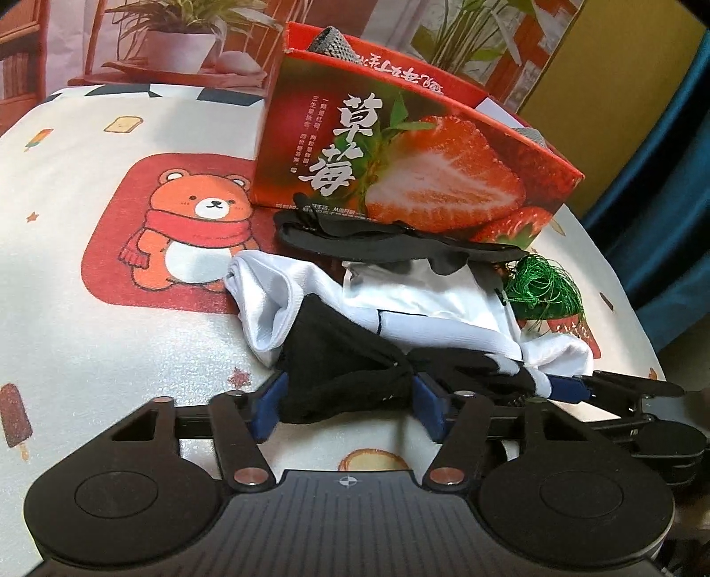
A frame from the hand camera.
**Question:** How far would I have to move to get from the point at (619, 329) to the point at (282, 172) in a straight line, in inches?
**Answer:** 18.3 inches

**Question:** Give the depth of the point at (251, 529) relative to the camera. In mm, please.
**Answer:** 44 millimeters

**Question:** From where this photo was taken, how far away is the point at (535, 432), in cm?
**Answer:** 6.9 centimeters

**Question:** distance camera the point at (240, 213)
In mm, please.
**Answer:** 237 millimeters

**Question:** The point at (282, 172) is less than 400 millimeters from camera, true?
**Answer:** yes

